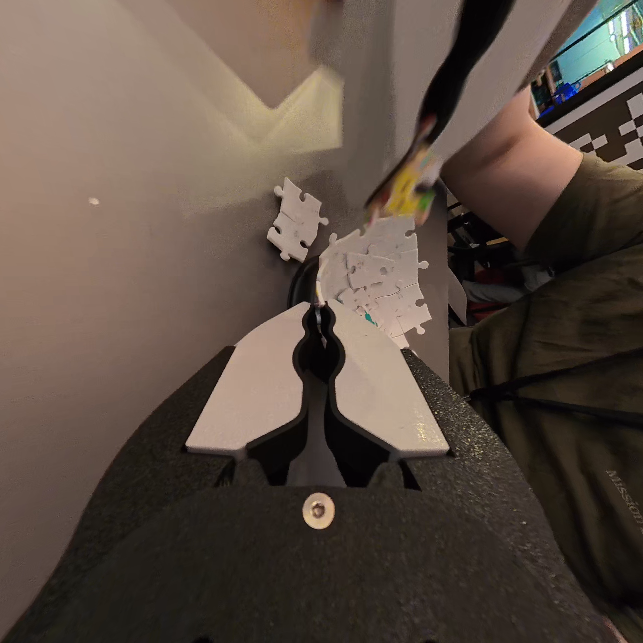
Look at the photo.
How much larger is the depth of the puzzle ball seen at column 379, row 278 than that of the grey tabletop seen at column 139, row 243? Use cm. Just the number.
7.9
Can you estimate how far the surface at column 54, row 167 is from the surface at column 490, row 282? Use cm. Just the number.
224.4
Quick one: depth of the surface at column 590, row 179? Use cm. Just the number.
29.2
